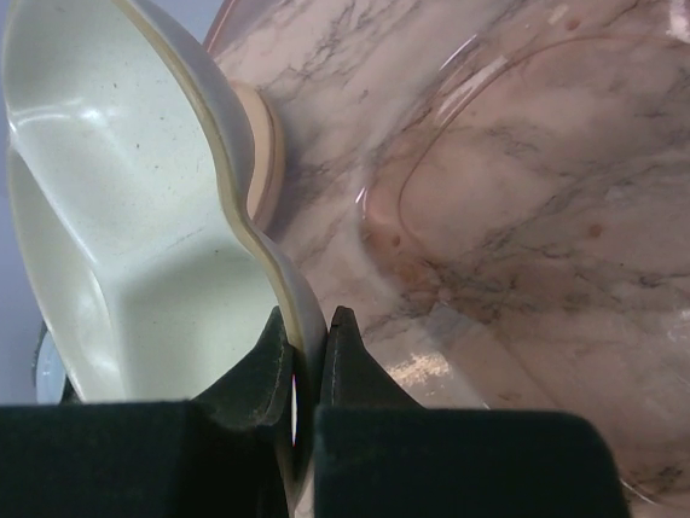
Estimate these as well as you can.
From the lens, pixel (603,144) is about 281 millimetres away.
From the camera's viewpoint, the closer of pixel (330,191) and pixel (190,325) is pixel (190,325).
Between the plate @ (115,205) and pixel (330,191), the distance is 262 millimetres.
